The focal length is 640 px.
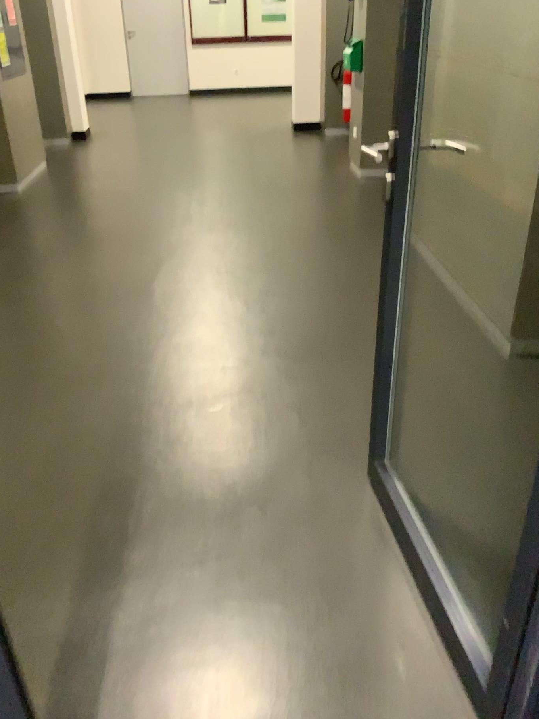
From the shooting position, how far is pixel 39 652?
1591 millimetres

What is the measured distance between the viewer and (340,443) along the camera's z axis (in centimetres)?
224

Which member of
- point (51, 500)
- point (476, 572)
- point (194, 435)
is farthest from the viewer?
point (194, 435)

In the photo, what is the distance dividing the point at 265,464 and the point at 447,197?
184 cm

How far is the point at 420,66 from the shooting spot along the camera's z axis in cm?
145

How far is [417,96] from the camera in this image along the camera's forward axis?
1495mm

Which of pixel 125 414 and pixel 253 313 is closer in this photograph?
pixel 125 414

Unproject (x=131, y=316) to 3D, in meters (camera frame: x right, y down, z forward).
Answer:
(-0.70, -0.22, 3.21)

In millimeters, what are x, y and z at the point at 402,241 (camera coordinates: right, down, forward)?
(348, -309, 1664)

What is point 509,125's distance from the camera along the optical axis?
2.58 meters

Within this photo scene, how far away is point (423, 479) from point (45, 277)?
8.50 feet

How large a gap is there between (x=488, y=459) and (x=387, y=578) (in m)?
0.57

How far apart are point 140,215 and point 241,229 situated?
0.87m

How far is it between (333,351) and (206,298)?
2.90 feet

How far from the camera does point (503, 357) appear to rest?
171cm

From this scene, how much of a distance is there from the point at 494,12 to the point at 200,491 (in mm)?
2312

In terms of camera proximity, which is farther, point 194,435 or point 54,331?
point 54,331

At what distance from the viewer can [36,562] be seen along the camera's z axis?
181cm

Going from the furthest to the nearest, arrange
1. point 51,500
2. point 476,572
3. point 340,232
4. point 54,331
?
1. point 340,232
2. point 54,331
3. point 51,500
4. point 476,572

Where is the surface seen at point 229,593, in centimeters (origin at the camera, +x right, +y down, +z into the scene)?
(-11, 62, 170)

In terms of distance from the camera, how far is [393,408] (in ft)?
6.08

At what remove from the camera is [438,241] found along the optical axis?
3.27 m
